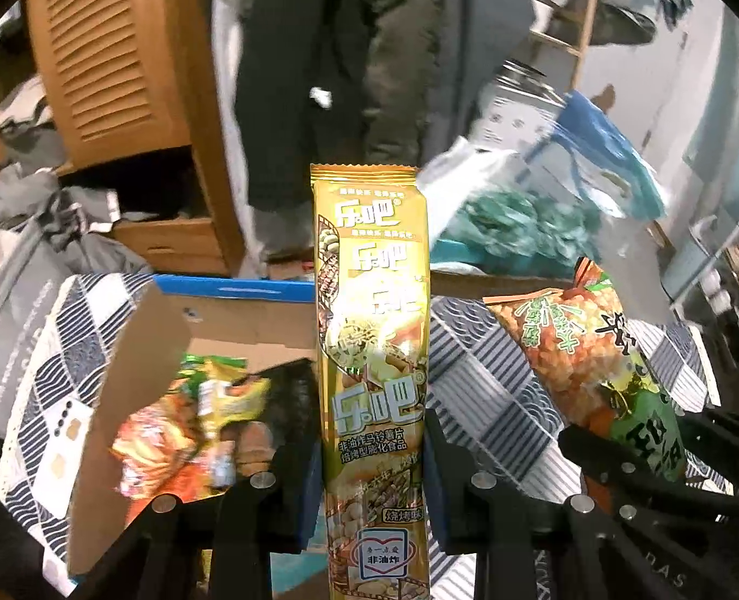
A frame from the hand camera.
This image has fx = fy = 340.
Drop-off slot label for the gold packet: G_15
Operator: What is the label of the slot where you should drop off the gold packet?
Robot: G_15
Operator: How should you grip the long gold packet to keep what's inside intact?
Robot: Gently, without squeezing hard.
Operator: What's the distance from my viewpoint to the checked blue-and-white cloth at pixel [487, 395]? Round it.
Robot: 34 centimetres
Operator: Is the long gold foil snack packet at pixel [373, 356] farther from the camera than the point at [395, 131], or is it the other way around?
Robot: the point at [395, 131]
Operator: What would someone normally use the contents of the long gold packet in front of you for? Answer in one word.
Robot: Eating
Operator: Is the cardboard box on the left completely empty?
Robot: No, it has packets inside.
